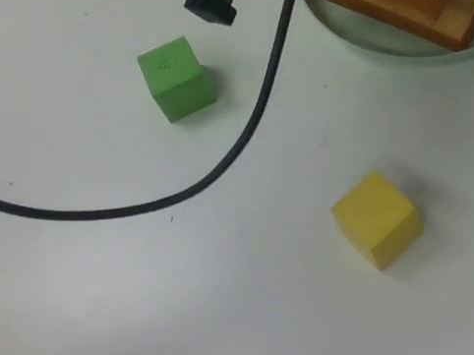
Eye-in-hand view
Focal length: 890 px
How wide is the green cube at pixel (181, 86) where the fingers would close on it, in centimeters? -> Roughly 3.6cm
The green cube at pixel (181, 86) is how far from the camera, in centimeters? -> Roughly 56.7cm
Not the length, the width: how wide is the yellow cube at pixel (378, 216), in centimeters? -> Roughly 4.5cm
